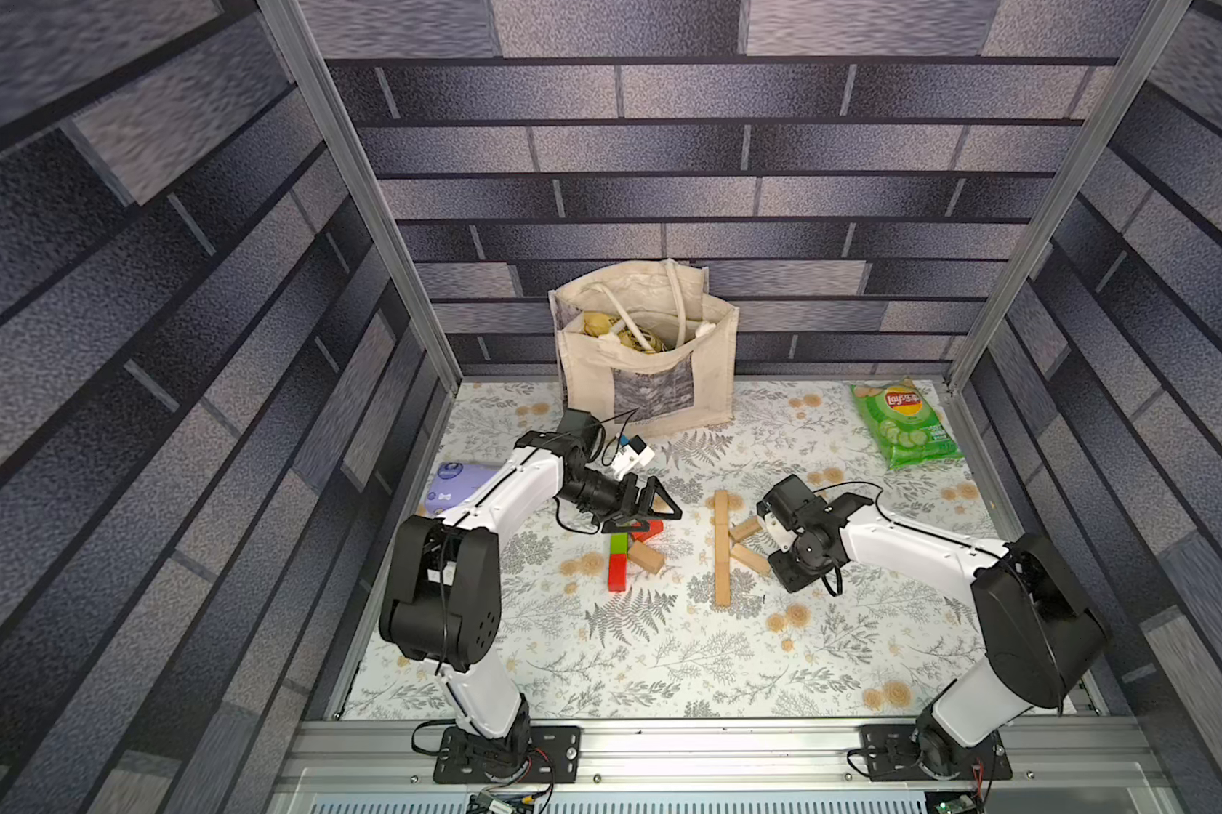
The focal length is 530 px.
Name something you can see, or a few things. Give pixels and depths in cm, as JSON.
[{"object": "wooden block", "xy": [721, 543], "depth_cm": 96.6}, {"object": "wooden block", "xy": [723, 570], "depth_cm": 93.0}, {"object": "aluminium front rail", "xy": [761, 755], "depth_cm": 77.0}, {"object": "green chips bag", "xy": [899, 418], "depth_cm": 107.9}]
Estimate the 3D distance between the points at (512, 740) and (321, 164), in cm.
88.9
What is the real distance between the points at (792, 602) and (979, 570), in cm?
45.1
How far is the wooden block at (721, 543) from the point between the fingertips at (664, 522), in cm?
16.9
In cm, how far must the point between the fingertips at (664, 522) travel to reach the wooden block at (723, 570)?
16.7
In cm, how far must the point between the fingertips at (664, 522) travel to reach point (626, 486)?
10.8
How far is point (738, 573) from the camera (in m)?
0.933
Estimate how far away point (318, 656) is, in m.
0.812
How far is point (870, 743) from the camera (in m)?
0.761
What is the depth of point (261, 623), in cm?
70.2
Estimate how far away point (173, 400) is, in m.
0.572
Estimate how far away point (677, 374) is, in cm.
97.8
